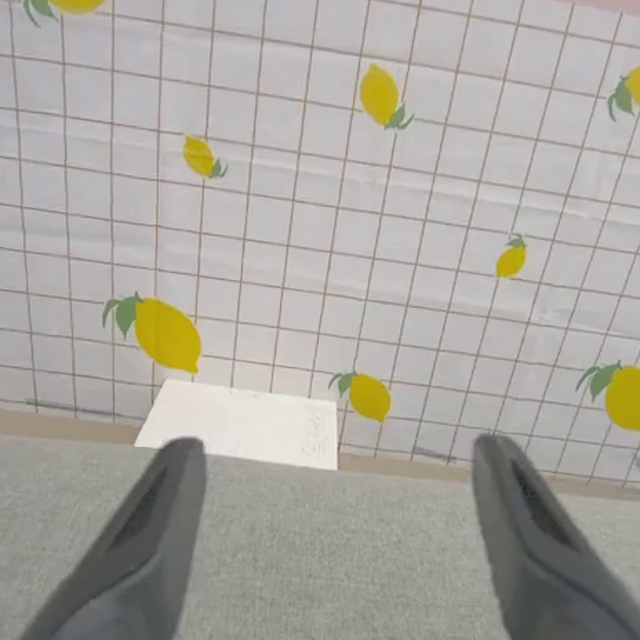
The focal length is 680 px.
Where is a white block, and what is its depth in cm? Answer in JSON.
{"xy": [243, 424], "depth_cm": 80.5}
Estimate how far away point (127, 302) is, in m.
0.815
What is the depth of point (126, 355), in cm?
84.9
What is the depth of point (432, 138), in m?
0.722
